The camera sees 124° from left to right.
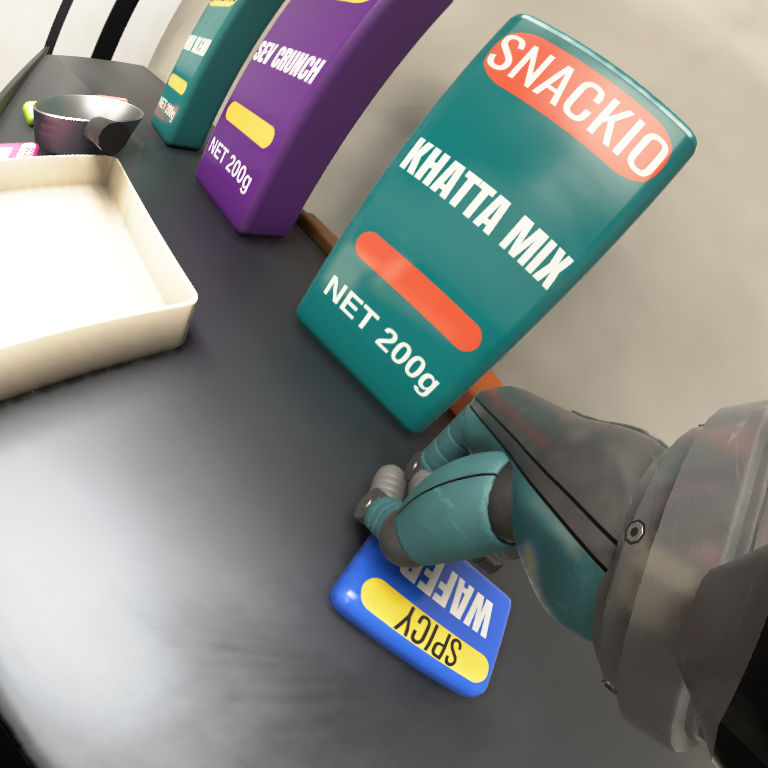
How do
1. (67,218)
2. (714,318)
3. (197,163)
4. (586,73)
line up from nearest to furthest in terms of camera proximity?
(586,73), (67,218), (714,318), (197,163)

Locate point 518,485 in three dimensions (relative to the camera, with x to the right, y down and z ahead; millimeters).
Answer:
(30, 23, 74)

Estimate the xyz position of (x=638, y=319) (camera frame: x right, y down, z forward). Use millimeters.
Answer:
(249, -63, 281)

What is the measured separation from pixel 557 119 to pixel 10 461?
0.908 ft

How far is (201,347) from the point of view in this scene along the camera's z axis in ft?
0.578

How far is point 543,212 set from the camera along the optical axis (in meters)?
0.143

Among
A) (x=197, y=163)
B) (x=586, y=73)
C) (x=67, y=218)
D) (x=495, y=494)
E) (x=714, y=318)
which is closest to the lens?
(x=495, y=494)

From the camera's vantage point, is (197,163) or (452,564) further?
(197,163)

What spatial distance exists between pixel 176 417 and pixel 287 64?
27.5 cm

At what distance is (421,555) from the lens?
0.099 m

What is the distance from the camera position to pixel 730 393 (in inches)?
9.19

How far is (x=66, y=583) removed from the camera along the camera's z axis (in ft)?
0.234

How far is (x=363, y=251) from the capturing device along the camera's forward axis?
19.3 centimetres

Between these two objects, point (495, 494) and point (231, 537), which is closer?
point (495, 494)

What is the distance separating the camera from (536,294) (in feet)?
0.522

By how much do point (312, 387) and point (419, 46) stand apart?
0.470 m

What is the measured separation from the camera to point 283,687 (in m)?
0.092

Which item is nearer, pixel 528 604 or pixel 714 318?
pixel 528 604

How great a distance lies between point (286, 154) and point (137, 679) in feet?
1.026

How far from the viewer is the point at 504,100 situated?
0.421 ft

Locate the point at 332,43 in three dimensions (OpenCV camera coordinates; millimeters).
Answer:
(-37, -244, 168)

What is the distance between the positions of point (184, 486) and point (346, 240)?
0.156 metres

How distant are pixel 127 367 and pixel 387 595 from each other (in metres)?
0.157
